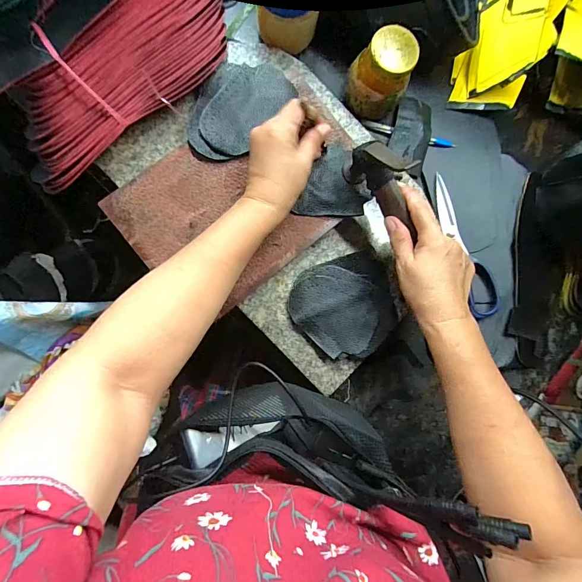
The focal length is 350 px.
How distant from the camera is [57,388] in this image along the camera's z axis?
0.232m

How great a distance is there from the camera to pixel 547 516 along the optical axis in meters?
0.272

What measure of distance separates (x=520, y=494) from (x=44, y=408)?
356 millimetres

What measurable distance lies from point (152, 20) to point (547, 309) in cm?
58.9

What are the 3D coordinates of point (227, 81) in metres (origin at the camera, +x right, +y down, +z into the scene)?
(-0.074, -0.243, 0.409)

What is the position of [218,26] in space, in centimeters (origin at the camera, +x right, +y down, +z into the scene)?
(-8.3, -30.3, 40.6)

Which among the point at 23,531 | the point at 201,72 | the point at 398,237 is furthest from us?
the point at 201,72

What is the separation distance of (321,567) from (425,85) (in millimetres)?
552

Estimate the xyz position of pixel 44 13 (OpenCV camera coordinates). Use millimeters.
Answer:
(-249, -280, 358)

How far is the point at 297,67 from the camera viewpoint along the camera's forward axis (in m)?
0.442

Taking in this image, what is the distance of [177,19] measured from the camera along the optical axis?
1.243 feet

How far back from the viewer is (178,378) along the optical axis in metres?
0.657

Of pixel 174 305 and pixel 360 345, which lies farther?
pixel 360 345

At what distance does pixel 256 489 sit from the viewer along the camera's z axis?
0.834 feet

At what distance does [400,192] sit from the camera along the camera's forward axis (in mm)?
367

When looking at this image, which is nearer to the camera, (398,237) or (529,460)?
(529,460)

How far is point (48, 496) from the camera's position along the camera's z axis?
16.5cm

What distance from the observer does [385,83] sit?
402 mm

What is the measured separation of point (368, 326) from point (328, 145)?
21.7cm

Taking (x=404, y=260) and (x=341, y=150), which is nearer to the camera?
(x=404, y=260)

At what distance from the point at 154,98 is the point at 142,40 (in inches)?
2.22

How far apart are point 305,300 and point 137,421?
221 mm

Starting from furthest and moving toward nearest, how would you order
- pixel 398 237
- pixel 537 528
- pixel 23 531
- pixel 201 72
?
pixel 201 72, pixel 398 237, pixel 537 528, pixel 23 531
